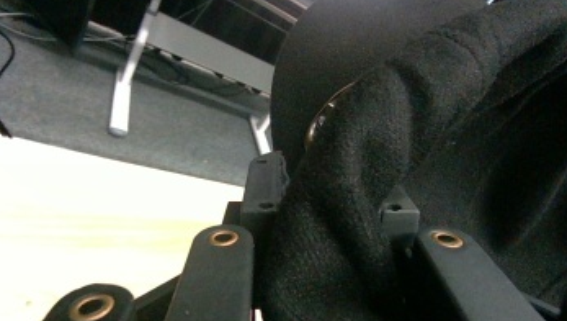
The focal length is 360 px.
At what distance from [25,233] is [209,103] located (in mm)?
1693

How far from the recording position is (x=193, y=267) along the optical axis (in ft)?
0.22

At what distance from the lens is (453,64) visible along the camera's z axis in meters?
0.08

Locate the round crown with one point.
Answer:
[368, 49]

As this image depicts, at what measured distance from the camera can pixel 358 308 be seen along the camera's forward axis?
0.229 feet

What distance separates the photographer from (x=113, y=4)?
1791 mm

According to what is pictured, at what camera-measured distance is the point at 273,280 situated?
7.0 centimetres

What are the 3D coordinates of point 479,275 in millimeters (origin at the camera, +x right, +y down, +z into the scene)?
(35, 20, 62)

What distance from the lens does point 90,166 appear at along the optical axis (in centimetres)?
43.8

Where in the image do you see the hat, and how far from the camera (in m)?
[343, 246], 0.072 m

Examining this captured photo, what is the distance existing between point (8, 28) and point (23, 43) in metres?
0.11

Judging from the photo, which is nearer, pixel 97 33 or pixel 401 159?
pixel 401 159

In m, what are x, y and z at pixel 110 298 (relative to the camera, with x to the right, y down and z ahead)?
(-0.030, 0.024, 0.059)

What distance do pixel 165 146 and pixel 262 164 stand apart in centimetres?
147.2

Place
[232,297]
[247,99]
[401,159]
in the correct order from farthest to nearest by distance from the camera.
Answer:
[247,99] > [401,159] > [232,297]

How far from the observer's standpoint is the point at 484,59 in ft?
0.28

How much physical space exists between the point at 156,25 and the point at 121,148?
22.25 inches

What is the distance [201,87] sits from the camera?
6.809ft
